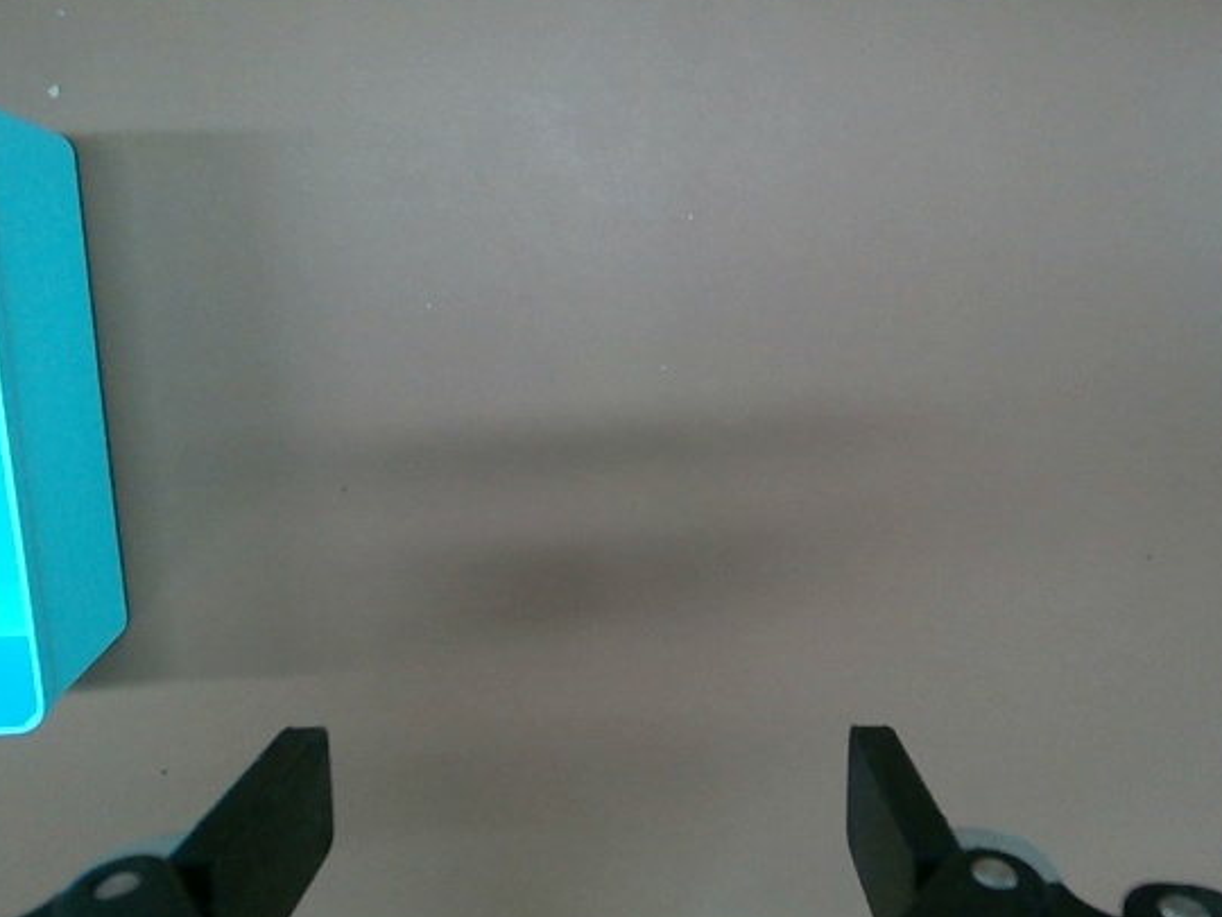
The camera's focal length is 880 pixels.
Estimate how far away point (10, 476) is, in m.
0.428
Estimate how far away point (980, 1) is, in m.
0.510
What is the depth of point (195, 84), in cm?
49.4
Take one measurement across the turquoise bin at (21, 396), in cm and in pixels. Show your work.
True span ≈ 31.7 cm
Edge pixels: (21, 121), (21, 732)
Span in the image = 732 - 121 = 611 px
